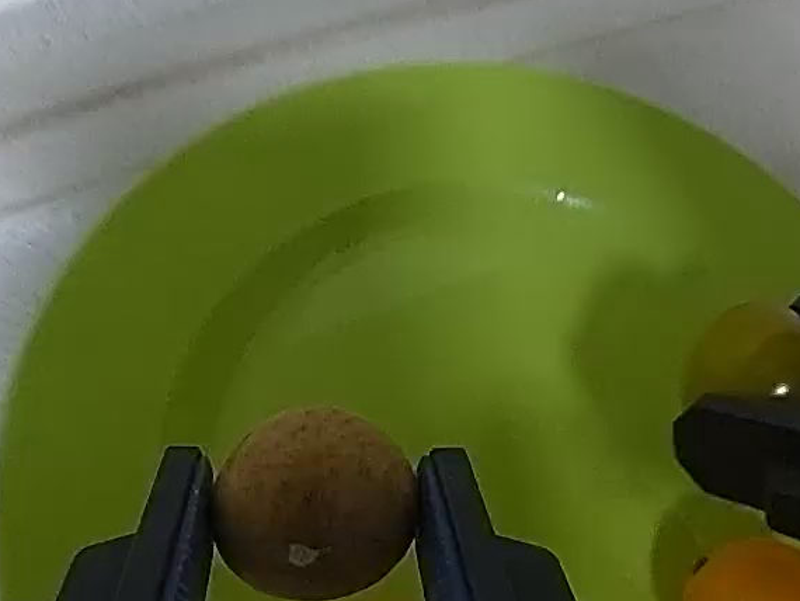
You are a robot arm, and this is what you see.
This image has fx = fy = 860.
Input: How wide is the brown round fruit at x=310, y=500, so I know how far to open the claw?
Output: 2.7 cm
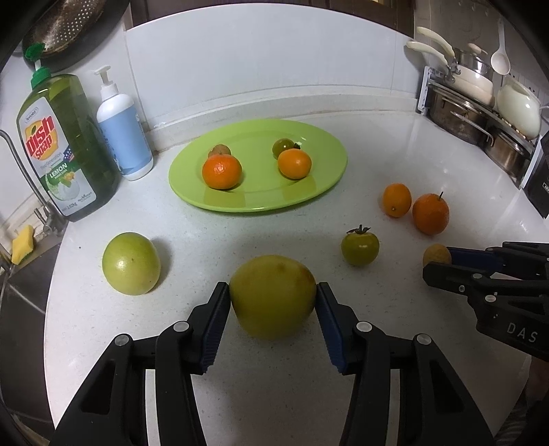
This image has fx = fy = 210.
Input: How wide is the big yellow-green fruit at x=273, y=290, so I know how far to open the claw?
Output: 4.4 cm
